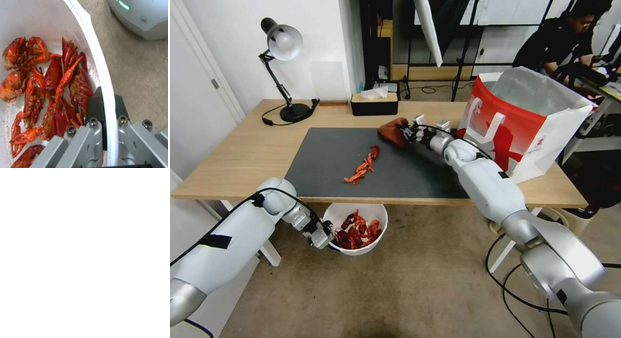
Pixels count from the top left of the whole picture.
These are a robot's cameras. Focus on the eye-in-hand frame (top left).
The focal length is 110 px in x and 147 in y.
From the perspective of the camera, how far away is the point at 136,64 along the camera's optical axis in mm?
635

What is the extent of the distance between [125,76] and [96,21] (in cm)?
33.5

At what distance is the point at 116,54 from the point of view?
2.233 ft

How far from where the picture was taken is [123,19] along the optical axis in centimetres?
58.4

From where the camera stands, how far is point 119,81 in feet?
2.172

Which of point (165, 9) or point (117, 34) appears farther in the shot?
point (117, 34)

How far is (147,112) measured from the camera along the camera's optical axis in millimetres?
598

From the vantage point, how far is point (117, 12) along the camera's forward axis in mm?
579

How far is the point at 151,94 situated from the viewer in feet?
1.962

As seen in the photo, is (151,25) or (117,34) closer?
(151,25)

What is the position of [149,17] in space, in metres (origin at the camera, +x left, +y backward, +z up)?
(-0.282, -0.467, 0.214)

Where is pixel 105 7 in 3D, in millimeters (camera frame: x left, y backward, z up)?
(-137, -730, 370)

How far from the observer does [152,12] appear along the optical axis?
1.465ft

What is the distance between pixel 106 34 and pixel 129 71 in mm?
231

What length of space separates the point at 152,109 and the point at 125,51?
0.951ft

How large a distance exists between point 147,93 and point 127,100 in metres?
0.113
